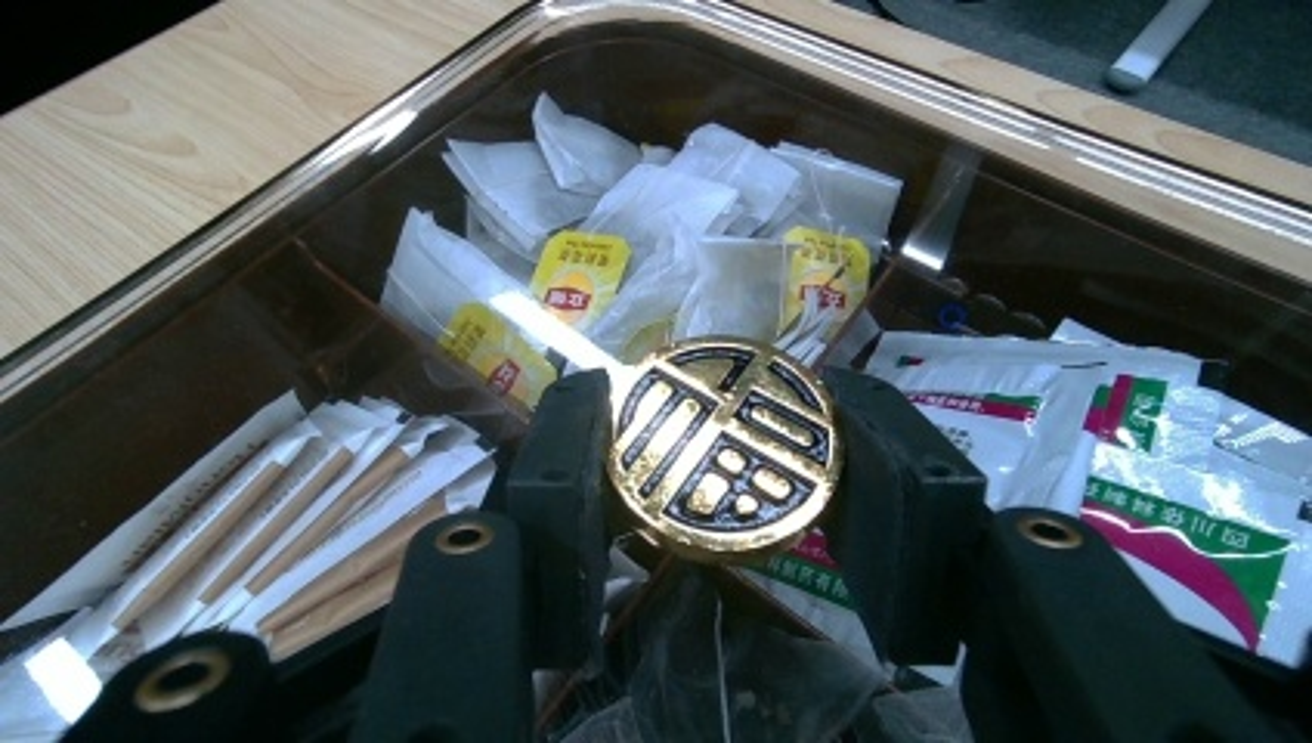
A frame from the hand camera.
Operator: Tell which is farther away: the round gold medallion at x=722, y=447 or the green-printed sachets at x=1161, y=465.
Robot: green-printed sachets
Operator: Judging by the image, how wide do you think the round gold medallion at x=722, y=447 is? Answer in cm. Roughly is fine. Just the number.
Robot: 3
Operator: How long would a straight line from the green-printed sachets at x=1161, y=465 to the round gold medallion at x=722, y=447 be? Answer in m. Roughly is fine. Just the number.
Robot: 0.11
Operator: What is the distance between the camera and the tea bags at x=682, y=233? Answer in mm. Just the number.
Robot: 170
